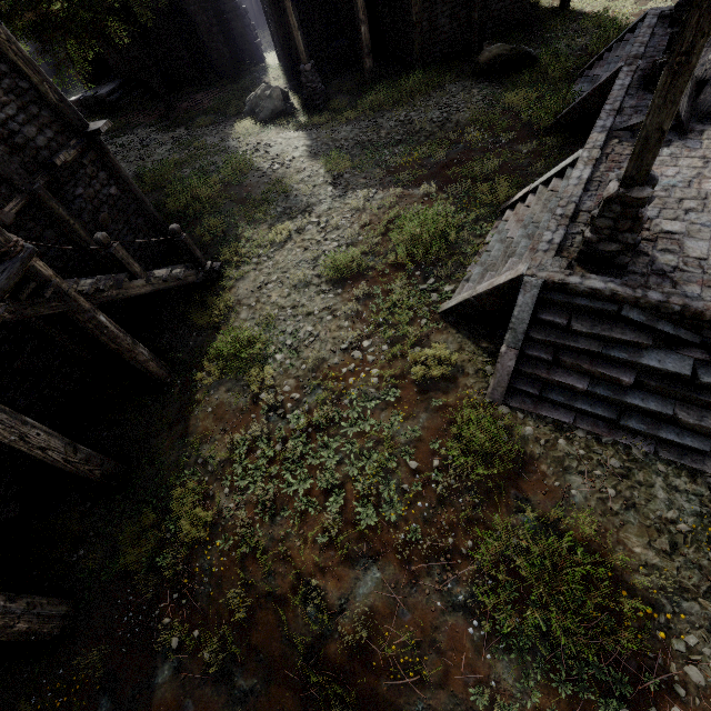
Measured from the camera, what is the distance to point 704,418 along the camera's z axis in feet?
16.8

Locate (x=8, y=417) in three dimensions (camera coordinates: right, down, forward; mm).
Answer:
(-5325, 946, 5453)

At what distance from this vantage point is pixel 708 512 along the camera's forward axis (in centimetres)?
488

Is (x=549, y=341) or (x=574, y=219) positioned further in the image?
(x=574, y=219)

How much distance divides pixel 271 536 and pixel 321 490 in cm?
110

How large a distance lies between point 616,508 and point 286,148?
15.3m

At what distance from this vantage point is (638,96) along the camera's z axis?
8367 millimetres

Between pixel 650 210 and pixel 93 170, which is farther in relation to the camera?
pixel 93 170

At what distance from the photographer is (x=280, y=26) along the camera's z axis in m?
17.2

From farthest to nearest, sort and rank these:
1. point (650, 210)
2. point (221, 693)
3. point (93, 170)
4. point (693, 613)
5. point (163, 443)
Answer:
point (93, 170)
point (163, 443)
point (650, 210)
point (221, 693)
point (693, 613)

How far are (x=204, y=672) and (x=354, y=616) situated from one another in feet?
8.39

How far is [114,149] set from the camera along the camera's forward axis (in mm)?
17531

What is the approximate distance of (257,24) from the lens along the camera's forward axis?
32.4m

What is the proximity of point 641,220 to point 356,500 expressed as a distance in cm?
603

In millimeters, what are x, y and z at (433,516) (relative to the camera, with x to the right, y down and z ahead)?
(1243, 2547, 5641)

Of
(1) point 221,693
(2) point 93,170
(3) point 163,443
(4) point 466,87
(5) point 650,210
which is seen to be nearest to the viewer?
(1) point 221,693

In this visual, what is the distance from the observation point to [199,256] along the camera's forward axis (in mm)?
9922

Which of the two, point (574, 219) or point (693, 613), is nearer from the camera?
point (693, 613)

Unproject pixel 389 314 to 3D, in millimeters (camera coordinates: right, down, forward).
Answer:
(789, -944, 8273)

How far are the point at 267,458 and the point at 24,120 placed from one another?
9.21 meters

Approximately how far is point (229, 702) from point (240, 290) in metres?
8.58

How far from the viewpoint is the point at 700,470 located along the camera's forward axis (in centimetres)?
517

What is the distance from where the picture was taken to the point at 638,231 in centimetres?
520
